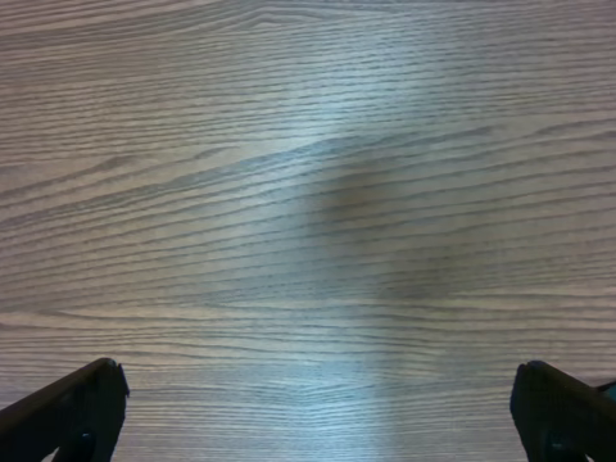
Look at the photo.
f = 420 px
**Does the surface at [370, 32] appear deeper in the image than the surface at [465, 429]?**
no

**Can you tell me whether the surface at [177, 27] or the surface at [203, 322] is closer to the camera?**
the surface at [177, 27]

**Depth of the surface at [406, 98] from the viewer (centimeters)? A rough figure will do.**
approximately 28 cm

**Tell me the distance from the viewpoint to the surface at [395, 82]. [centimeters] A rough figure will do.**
approximately 28 cm

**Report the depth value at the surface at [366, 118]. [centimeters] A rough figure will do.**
approximately 29 cm

